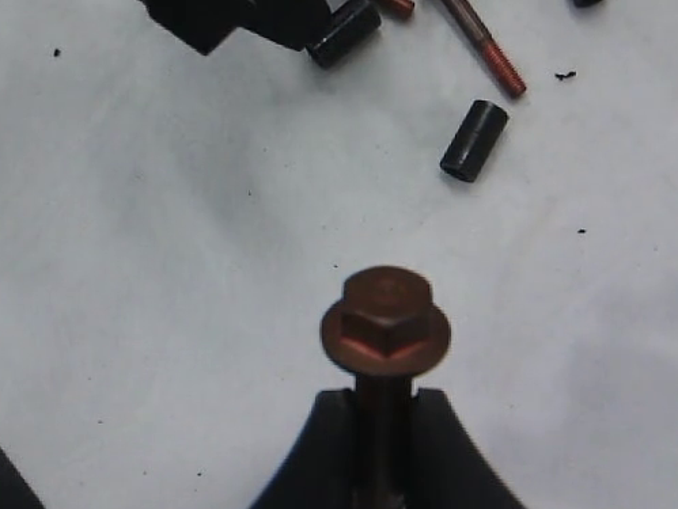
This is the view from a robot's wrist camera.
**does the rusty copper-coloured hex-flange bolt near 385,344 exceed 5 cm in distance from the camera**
Yes.

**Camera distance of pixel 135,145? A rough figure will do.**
I'd say 31 cm.

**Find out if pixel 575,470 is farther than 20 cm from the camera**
Yes.

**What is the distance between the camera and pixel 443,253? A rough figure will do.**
Roughly 30 cm.

